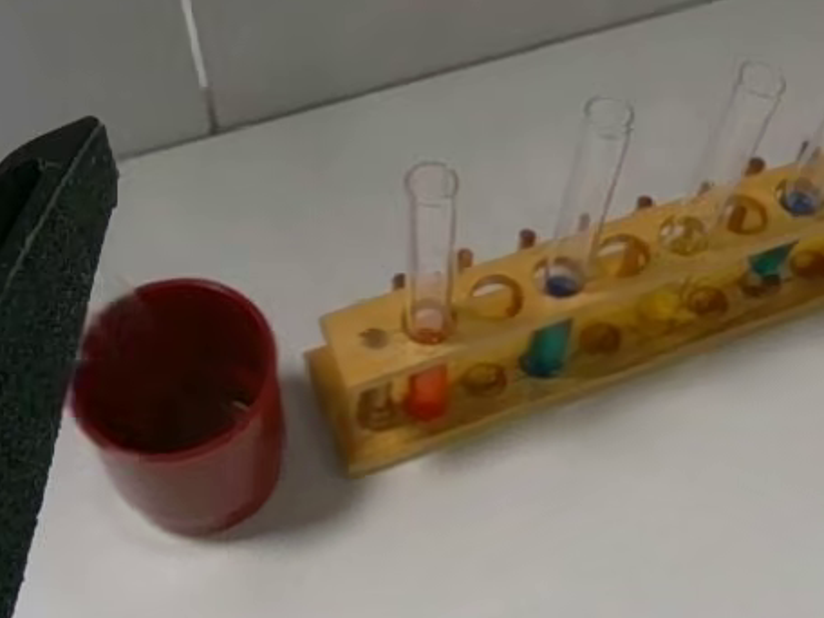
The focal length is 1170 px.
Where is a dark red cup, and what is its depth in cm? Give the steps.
Location: (176, 402)
Edge pixels: (164, 281), (189, 535)
Span in the image = sqrt((189 - 164)^2 + (535 - 281)^2) = 255 px
True span ≈ 10.6 cm
Distance from the camera = focal length * true span / span in the image = 1170 * 10.6 / 255 = 48.6 cm
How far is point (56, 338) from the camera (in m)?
0.107
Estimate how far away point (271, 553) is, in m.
0.500
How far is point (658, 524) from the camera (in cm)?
51.1
